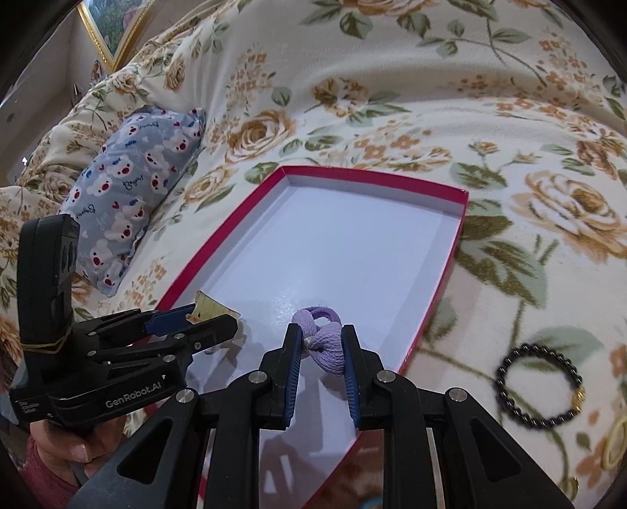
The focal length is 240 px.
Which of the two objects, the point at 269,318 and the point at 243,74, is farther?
the point at 243,74

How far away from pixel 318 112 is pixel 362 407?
1.488 feet

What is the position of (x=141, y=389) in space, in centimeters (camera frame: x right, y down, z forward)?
(-8.1, 5.6, 7.8)

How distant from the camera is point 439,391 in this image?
0.113 m

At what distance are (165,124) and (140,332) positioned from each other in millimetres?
616

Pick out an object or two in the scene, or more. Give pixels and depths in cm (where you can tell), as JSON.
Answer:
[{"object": "purple bow hair tie", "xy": [325, 341]}, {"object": "yellow band", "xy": [617, 446]}, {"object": "black bead bracelet", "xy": [539, 386]}, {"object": "blue bear-print pillow", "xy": [129, 208], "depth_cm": 42.8}]

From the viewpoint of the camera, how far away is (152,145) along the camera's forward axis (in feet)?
1.488

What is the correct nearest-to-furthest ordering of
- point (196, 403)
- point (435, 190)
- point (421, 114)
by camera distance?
point (196, 403) < point (435, 190) < point (421, 114)

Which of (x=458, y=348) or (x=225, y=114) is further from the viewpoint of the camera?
(x=225, y=114)

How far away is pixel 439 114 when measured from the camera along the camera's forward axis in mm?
270

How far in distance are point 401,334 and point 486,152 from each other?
23.2cm

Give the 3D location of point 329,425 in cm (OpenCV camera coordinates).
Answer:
(0.7, 9.5, 12.2)

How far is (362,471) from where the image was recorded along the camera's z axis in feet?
0.321

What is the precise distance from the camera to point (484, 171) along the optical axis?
0.628ft

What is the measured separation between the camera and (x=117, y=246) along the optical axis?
0.411 m

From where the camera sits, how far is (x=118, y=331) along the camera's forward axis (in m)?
0.130

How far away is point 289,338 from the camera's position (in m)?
0.105

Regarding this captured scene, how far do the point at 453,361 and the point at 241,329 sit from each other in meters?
0.160
